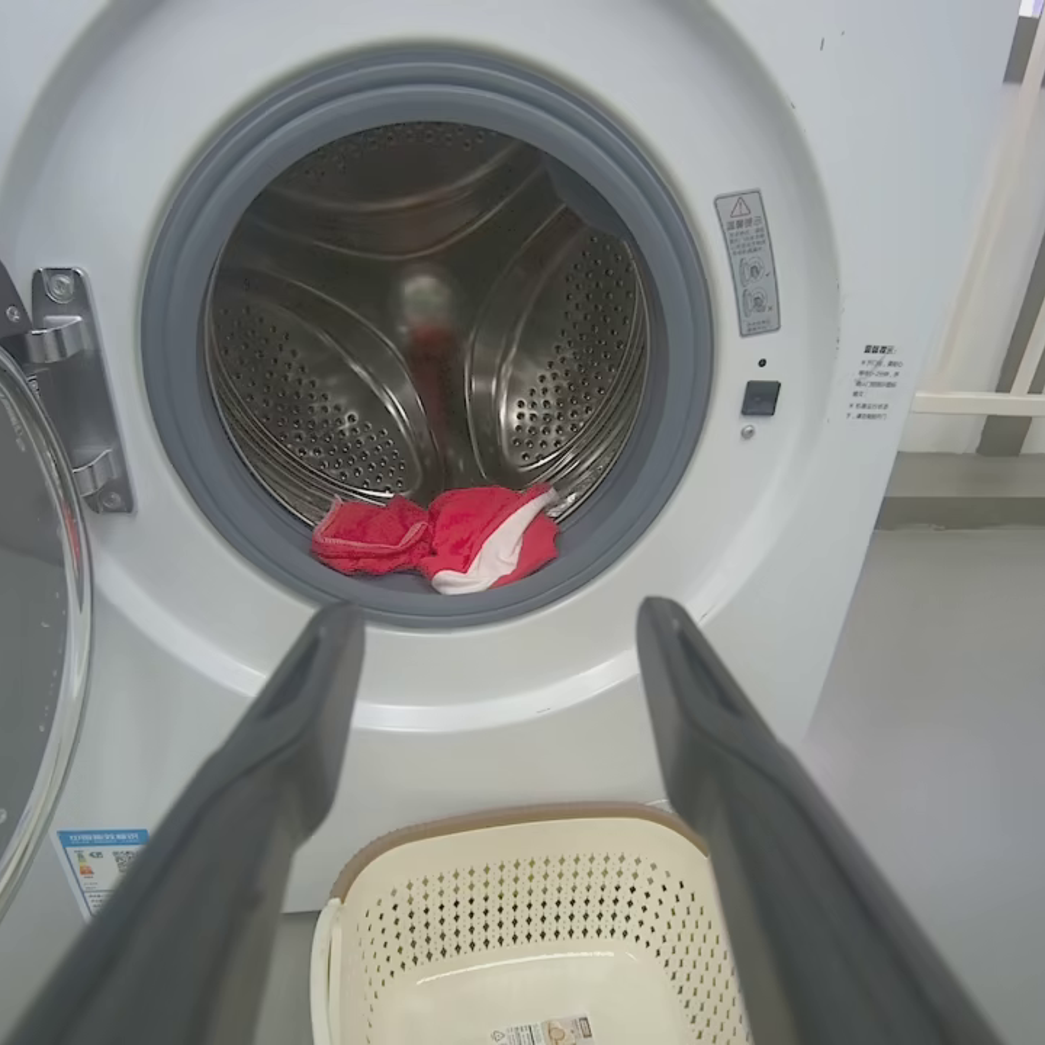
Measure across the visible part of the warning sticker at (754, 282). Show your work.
Real span ~ 8.3 cm
Endpoints: (737, 193), (765, 333)
Apparent span = sqrt((765 - 737)**2 + (333 - 193)**2) = 143 px
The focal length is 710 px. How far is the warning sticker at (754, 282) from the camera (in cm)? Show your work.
Distance from the camera = focal length * real span / apparent span = 710 * 8.3 / 143 = 41.2 cm
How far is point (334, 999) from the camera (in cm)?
44.1
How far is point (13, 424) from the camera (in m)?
0.251
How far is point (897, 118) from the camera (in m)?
0.369
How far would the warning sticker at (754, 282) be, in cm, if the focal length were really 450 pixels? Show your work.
Distance from the camera = focal length * real span / apparent span = 450 * 8.3 / 143 = 26.1 cm
